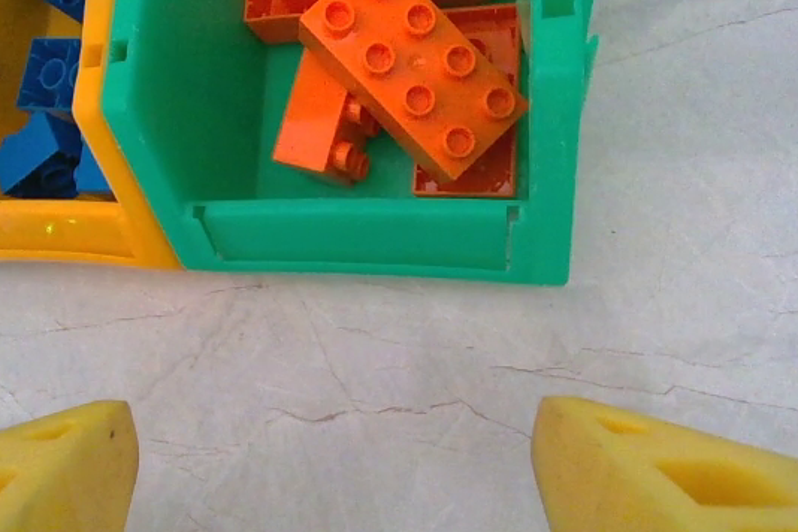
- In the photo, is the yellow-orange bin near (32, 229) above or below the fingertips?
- Above
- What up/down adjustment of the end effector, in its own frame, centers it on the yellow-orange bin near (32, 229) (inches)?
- Down: 1.0 in
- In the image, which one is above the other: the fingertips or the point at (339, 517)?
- The fingertips
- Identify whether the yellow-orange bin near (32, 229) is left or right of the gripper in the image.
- Left
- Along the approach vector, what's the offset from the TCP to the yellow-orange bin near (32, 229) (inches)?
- 4.5 in
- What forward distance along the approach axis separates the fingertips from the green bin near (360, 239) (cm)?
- 8.0 cm
